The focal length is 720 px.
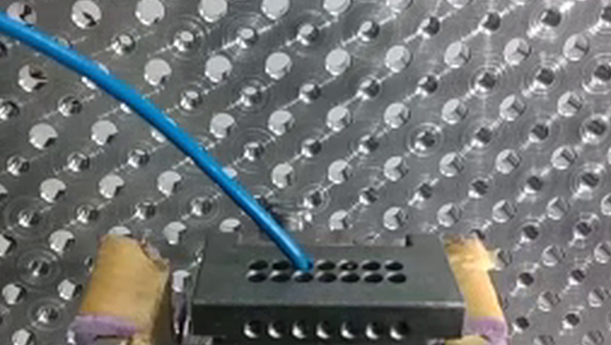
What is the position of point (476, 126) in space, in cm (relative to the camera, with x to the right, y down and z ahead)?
(5.9, -1.6, 25.4)

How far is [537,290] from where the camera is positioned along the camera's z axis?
0.283 m

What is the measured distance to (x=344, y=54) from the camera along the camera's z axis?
23.9cm

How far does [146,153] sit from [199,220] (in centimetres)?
3.1

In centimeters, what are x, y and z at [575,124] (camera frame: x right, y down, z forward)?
(9.4, -1.7, 25.7)

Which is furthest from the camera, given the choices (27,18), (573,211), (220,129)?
(573,211)

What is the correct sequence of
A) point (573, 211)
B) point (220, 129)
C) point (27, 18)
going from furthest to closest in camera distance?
point (573, 211), point (220, 129), point (27, 18)

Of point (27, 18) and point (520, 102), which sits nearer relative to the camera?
point (27, 18)

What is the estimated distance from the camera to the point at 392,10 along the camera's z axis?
23.5 cm

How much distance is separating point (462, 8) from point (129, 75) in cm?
11.1

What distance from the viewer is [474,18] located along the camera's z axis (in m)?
0.239

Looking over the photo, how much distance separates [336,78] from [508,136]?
65 millimetres

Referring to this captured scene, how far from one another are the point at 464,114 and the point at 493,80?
15 mm

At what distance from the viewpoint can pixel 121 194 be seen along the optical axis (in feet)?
0.824

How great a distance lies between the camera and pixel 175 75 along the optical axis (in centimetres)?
23.7

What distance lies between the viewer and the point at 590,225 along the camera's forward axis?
0.274 metres

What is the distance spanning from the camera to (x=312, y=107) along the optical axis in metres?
0.246

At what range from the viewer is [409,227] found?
26.8cm

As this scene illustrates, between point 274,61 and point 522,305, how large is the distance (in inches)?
5.39

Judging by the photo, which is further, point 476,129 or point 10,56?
point 476,129

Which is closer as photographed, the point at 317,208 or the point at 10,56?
the point at 10,56

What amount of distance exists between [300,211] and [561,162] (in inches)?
3.72

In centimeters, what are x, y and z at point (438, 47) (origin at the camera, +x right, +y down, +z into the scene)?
(4.4, -4.2, 24.1)
